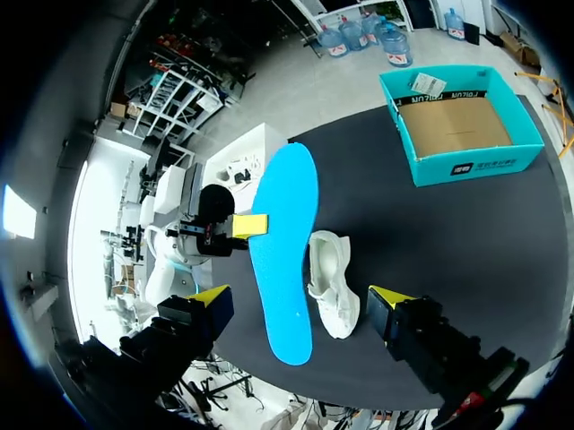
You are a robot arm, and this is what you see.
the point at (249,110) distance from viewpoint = 91.4 inches
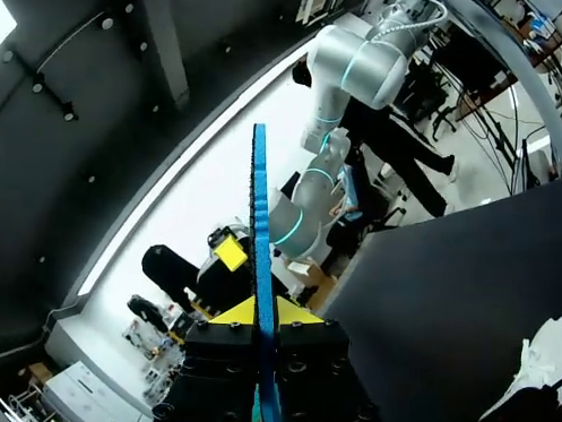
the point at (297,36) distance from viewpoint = 139.1 inches
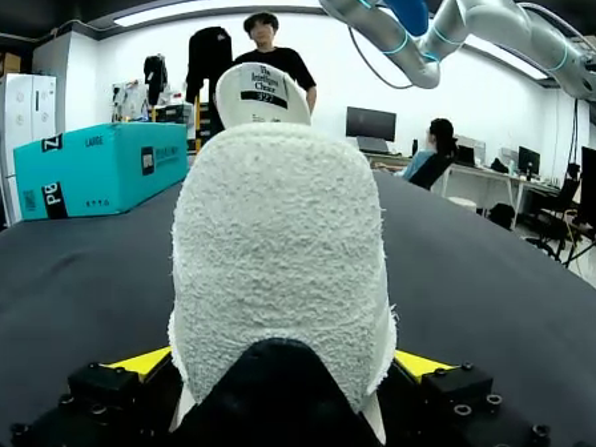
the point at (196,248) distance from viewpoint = 2.4 inches
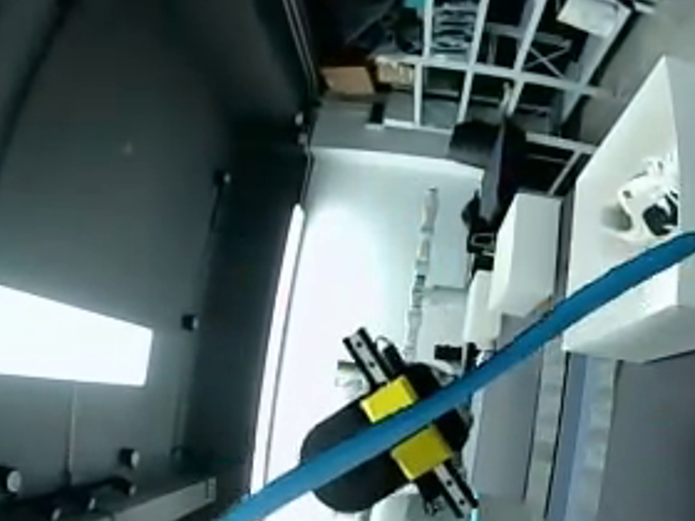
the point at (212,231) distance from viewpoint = 206.8 inches
